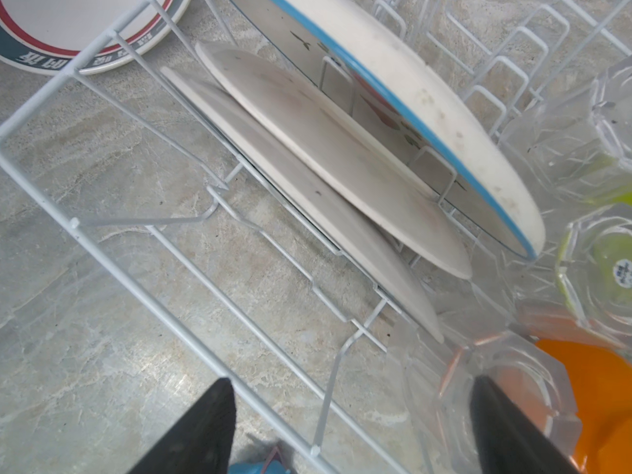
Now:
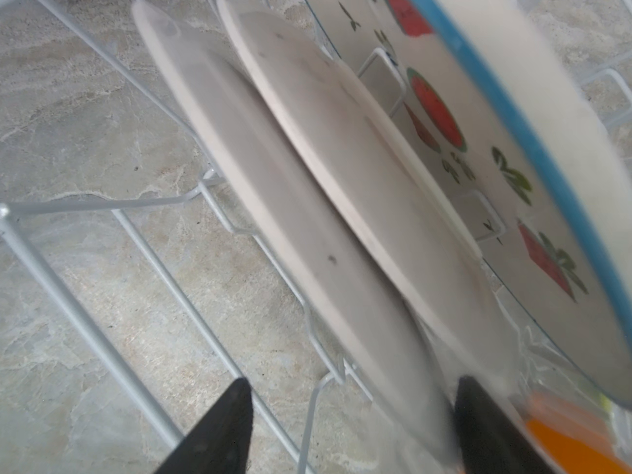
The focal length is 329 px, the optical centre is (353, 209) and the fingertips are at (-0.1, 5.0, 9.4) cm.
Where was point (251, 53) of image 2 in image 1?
[219, 70]
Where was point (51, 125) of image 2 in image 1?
[91, 184]
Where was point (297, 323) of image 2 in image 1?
[313, 303]
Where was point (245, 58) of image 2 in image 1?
[219, 71]
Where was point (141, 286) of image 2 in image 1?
[179, 297]
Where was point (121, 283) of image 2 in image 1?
[163, 297]
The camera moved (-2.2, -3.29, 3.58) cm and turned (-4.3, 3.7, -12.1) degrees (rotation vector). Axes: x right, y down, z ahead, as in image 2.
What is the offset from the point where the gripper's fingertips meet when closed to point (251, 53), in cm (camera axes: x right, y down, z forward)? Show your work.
In image 1: (219, 70)
Lens distortion: small, but non-square pixels can throw off triangulation
Depth ~ 7.5 cm
Right of the camera ~ -2.3 cm
Down from the camera ~ -3.3 cm
Offset = (right, down, depth) - fingertips = (-2.3, -3.3, 7.5) - (-0.1, 5.0, 9.4) = (-2.2, -8.3, -1.9) cm
Between the fingers? no
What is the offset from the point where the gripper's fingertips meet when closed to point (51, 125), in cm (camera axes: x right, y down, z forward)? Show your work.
In image 1: (91, 184)
Lens distortion: small, but non-square pixels can throw off triangulation
Depth ~ 21.1 cm
Right of the camera ~ -19.3 cm
Down from the camera ~ -5.1 cm
Offset = (right, down, depth) - fingertips = (-19.3, -5.1, 21.1) - (-0.1, 5.0, 9.4) = (-19.2, -10.1, 11.7) cm
Between the fingers? no
